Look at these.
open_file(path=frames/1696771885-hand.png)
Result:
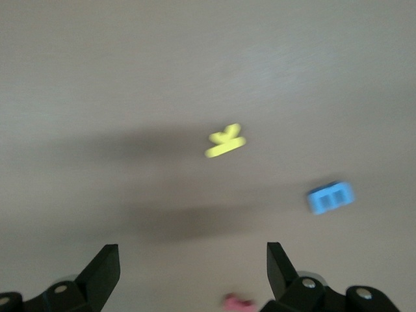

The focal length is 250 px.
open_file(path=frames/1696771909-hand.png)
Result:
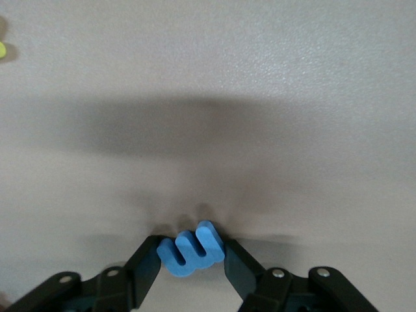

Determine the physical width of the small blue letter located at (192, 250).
2.4 centimetres
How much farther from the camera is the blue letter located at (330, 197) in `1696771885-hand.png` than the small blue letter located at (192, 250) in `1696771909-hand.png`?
10.3 centimetres
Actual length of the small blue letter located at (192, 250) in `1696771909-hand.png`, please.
3.6 centimetres
